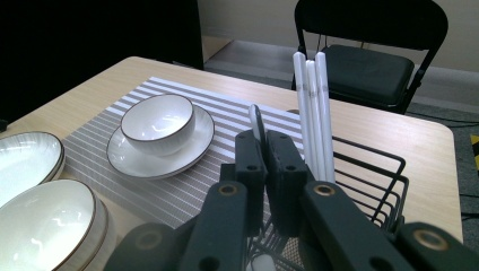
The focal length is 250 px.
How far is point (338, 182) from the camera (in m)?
0.354
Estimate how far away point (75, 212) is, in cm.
27.0
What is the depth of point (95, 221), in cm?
24.1
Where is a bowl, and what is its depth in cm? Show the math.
Location: (157, 127)
Edges: (121, 124), (194, 124)
Apparent size = 194 - 121 = 73 px
Actual size ~ 11.4 cm
Distance = focal length * actual size / apparent size = 250 * 11.4 / 73 = 39.0 cm
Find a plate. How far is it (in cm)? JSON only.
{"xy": [141, 166], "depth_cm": 39.6}
